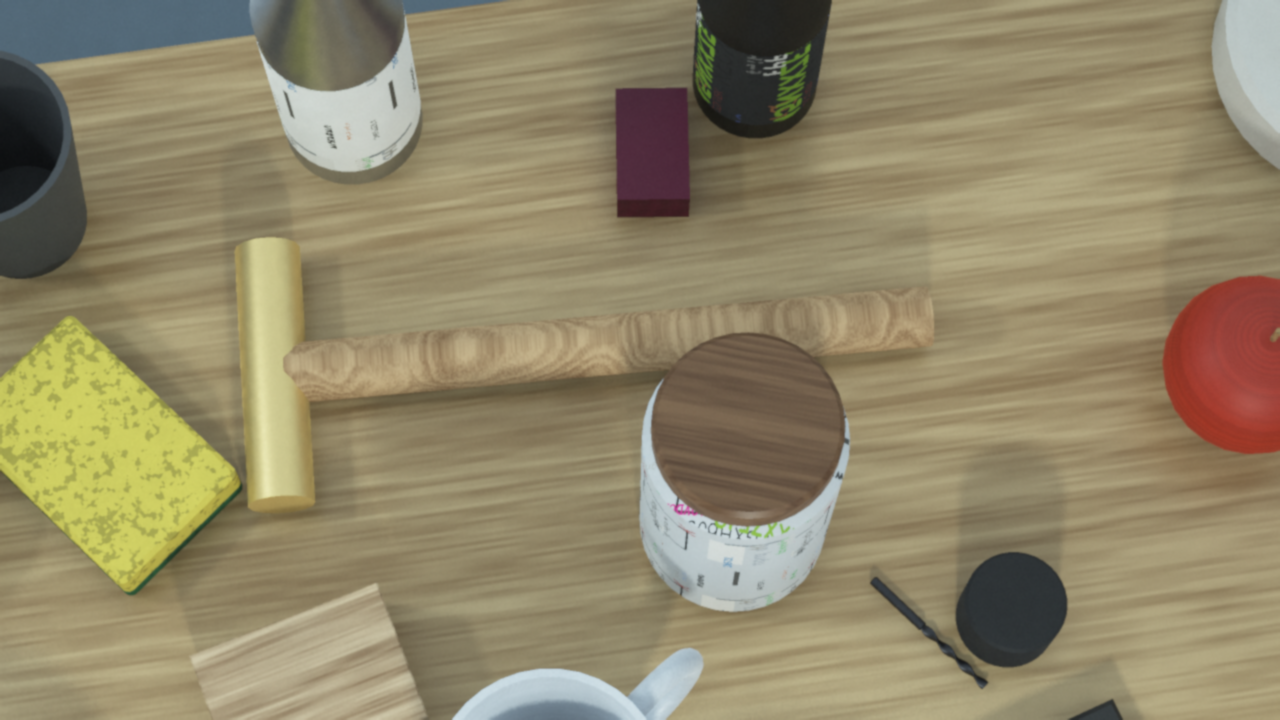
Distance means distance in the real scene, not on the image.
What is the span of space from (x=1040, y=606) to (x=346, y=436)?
11.40 inches

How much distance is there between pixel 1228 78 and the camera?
110.9 centimetres

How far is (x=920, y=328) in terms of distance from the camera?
107.2 cm

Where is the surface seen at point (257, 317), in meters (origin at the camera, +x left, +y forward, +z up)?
(0.156, 1.068, 0.017)

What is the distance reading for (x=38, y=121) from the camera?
42.17 inches

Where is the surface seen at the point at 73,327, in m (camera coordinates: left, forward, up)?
(0.230, 1.068, 0.013)

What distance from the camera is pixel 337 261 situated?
1.10 m

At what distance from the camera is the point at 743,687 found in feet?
3.44

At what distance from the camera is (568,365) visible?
106.8cm

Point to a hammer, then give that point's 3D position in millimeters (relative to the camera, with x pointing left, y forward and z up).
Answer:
[494,354], at (59, 1065, 2)

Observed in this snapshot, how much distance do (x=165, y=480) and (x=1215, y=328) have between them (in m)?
0.42

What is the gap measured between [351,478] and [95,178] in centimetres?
17.3

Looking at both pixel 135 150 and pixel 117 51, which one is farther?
pixel 117 51

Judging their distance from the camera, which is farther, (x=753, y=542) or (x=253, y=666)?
(x=253, y=666)

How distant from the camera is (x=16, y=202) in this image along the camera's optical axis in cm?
110.6

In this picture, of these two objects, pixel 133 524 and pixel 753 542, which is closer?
pixel 753 542

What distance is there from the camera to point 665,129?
3.610ft

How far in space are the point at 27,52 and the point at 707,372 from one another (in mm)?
991
